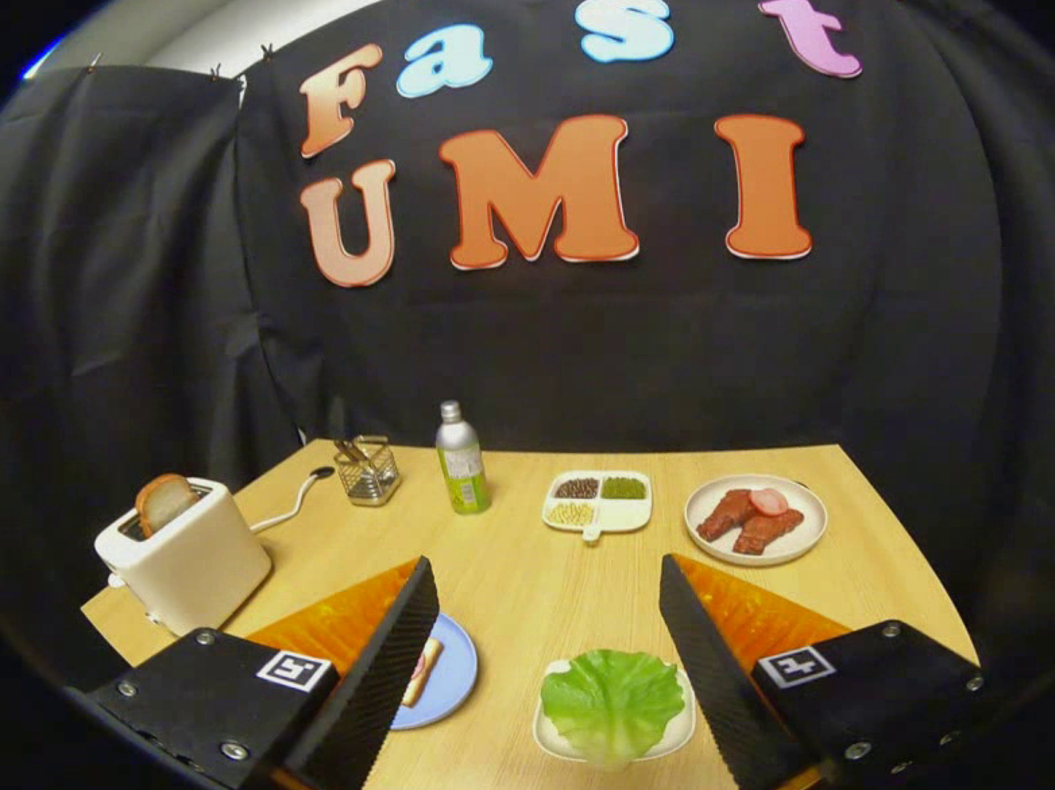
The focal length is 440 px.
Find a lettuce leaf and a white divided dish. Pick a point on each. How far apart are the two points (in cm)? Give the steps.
Lettuce leaf: pixel (602, 713), depth ≈ 27.1 cm
White divided dish: pixel (621, 515), depth ≈ 59.1 cm
Offset in the image plane ≈ 12.2 cm
Depth offset = 59.1 − 27.1 = 32.0 cm
Distance = √(offset in the image plane² + depth offset²) = √(12.2² + 32.0²) = 34.2 cm
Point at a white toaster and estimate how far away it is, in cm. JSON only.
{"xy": [200, 565], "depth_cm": 35.7}
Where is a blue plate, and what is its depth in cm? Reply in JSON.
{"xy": [459, 659], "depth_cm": 35.4}
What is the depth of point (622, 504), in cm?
61.3
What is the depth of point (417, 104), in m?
0.753
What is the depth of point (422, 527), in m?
0.624
